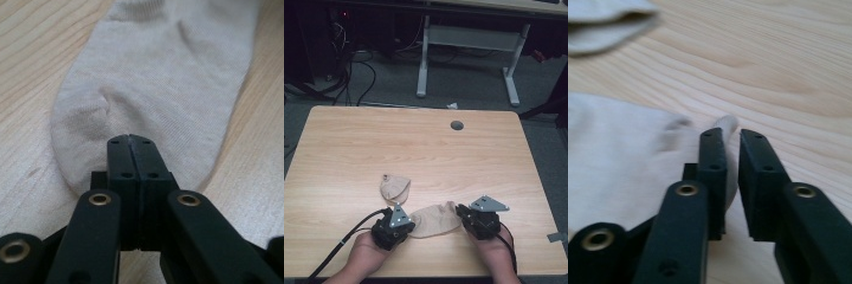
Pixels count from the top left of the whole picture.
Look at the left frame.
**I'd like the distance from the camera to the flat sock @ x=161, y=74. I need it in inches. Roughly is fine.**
Roughly 5 in.

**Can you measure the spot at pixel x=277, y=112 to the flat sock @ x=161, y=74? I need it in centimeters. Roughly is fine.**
Roughly 6 cm.

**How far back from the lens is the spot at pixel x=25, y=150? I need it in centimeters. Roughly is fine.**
Roughly 11 cm.

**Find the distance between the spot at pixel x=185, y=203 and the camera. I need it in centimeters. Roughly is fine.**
Roughly 7 cm.

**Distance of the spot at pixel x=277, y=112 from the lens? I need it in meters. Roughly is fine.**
Roughly 0.14 m.

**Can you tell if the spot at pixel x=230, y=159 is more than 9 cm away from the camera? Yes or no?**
Yes.

